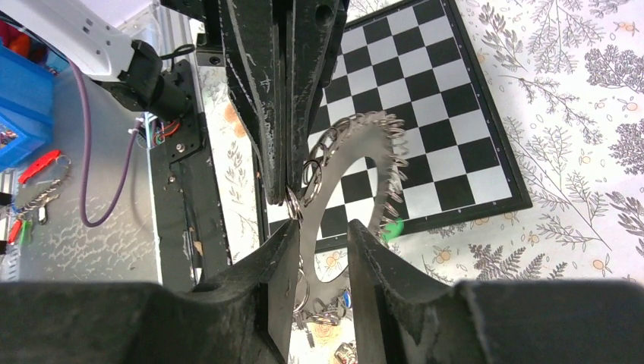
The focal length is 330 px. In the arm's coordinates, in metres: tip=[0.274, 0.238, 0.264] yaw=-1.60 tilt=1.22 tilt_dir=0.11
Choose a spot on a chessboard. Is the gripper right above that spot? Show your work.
Chessboard: pixel (408, 72)
Spot straight below the gripper: (404, 267)
Offset right in the picture ≈ 0.027 m
Offset up in the picture ≈ 0.240 m
Picture right, in the arm's axes = (cos(yaw), sin(yaw)) = (cos(-1.60), sin(-1.60)) = (-0.029, -1.000)
Picture up, in the arm's axes = (-sin(yaw), cos(yaw)) = (1.000, -0.029)
Move = offset right × picture right + offset up × picture up = 0.027 × (-0.029, -1.000) + 0.240 × (1.000, -0.029) = (0.239, -0.034) m
Target = tip + move = (0.274, 0.238) + (0.239, -0.034) = (0.513, 0.204) m
Length of the move = √(0.239² + (-0.034)²) = 0.241 m
Lined up (within 0.02 m)? 0.241 ≥ 0.02, so no
